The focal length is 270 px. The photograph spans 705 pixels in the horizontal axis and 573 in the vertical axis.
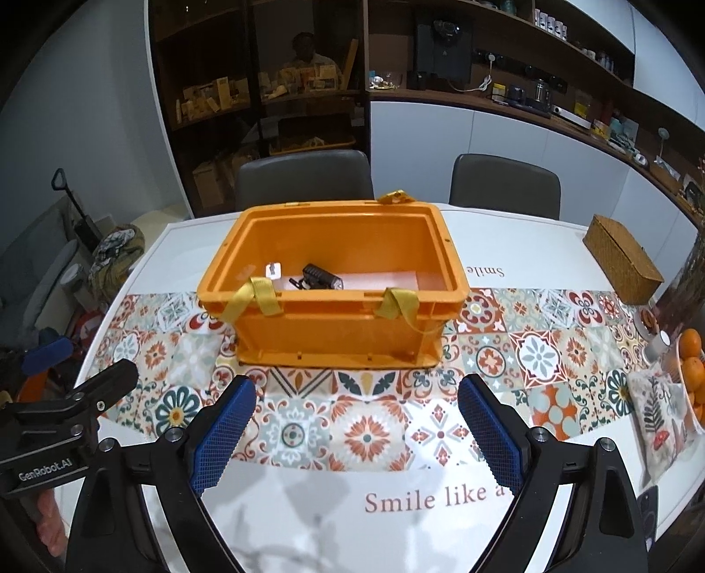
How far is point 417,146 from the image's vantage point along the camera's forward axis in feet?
2.882

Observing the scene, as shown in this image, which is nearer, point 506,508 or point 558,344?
point 506,508

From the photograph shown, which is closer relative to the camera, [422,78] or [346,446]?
[346,446]

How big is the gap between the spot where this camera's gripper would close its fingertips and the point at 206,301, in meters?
0.211

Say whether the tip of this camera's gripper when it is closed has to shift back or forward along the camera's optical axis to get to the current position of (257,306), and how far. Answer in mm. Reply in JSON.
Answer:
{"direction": "forward", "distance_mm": 135}

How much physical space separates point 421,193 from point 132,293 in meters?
1.051

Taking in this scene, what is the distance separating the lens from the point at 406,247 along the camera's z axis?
419 mm

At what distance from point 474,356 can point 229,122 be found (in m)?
1.645

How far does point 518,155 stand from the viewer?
34.51 inches

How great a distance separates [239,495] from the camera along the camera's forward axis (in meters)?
0.248

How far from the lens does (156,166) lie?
1139 mm

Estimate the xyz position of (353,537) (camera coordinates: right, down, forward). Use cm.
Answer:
(-0.4, 26.1, 22.0)

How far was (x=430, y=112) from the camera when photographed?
77.2cm

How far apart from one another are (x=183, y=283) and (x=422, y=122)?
915 millimetres

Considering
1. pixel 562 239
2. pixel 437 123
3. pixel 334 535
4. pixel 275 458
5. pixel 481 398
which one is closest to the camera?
pixel 481 398

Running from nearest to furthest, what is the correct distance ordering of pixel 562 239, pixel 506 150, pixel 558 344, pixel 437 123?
pixel 558 344 → pixel 562 239 → pixel 437 123 → pixel 506 150

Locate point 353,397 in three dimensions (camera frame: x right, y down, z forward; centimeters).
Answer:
(-0.4, 12.1, 33.8)

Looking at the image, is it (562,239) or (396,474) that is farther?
(562,239)

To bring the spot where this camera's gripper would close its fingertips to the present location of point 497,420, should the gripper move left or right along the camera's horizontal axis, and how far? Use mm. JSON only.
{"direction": "right", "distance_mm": 48}

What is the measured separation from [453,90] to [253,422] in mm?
1511

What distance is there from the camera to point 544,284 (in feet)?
1.526

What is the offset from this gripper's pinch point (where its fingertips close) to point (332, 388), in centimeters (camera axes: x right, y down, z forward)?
(-3.4, 7.6, 21.8)

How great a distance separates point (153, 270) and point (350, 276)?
493 mm

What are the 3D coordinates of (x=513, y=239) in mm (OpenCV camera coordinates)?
(376, -155, 564)

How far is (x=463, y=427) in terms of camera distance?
30.3 cm

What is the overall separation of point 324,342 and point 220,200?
1.172 meters

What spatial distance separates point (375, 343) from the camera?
335mm
